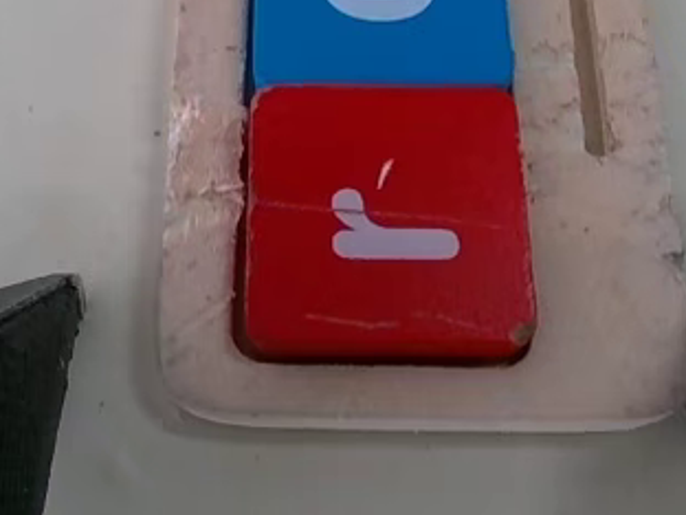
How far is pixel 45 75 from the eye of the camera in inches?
4.50

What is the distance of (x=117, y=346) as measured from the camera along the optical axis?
10.2 cm

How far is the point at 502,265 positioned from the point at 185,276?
36 mm

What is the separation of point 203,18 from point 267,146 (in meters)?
0.02

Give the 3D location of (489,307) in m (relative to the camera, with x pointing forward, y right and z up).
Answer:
(0.094, 0.016, -0.005)

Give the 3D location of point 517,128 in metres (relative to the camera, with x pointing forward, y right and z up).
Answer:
(0.102, 0.020, 0.015)

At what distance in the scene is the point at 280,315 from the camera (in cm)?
9.3

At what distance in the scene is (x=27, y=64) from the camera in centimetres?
11.5

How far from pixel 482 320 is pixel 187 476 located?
3.7 centimetres

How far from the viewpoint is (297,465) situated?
0.10 metres

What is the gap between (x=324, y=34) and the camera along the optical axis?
106 mm

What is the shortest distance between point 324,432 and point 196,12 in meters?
0.06

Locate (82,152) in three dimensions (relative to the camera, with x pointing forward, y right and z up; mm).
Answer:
(111, -34, 14)

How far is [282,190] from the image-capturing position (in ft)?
0.32

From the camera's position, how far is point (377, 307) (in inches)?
3.68

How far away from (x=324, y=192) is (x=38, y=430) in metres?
0.04

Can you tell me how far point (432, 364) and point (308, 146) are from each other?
28mm

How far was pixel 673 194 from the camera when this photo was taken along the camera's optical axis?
0.360 ft
